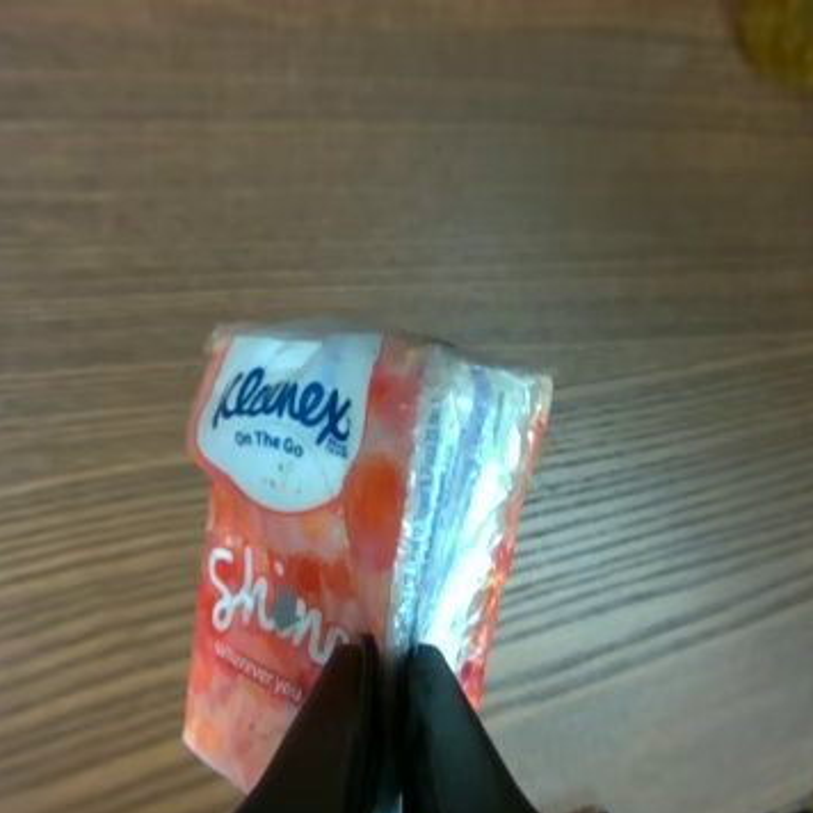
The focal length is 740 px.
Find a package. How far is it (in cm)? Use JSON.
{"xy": [366, 435], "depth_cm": 9.7}
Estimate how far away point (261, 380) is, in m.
0.110
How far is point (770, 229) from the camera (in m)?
0.289
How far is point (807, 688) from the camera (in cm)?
39.4
